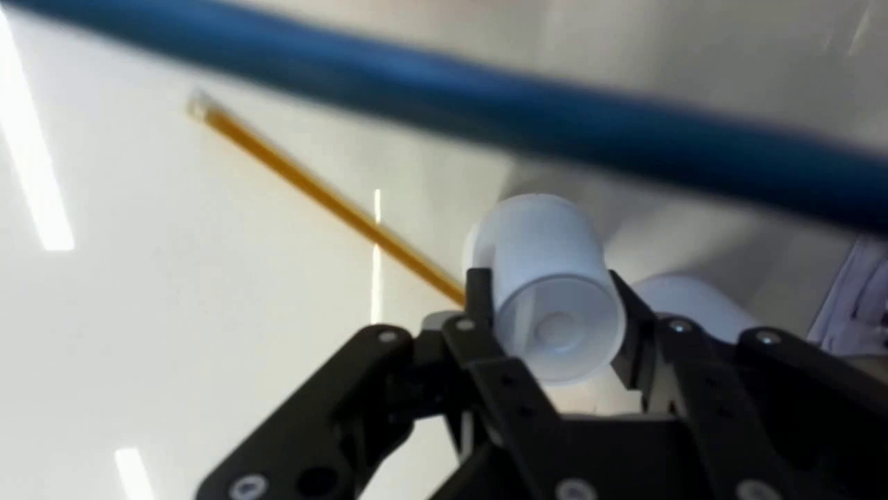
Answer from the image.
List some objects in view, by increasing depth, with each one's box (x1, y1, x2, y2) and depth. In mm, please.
yellow pencil: [188, 93, 465, 307]; 165 mm
white rounded object: [632, 274, 762, 344]; 212 mm

